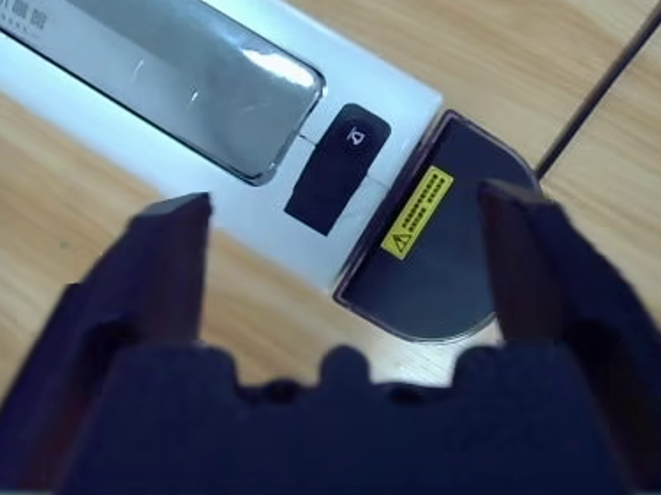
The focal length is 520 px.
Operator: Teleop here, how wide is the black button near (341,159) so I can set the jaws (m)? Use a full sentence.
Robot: The black button near (341,159) is roughly 0.020 meters across.
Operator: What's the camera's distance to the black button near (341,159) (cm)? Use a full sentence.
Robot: The z-distance from the camera to the black button near (341,159) is 19.2 centimeters.
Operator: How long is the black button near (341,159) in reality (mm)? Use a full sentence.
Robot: The longest side of the black button near (341,159) is approximately 48 millimeters.
